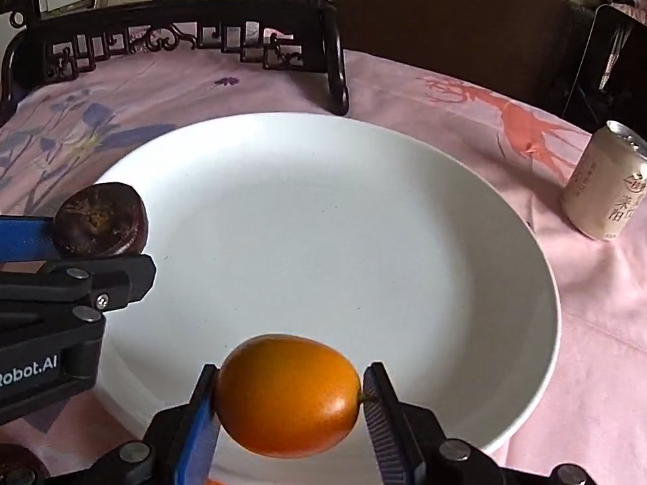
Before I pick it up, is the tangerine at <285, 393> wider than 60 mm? Nope.
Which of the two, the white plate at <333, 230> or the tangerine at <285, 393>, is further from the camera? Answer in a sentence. Of the white plate at <333, 230> and the tangerine at <285, 393>, the one with the larger depth is the white plate.
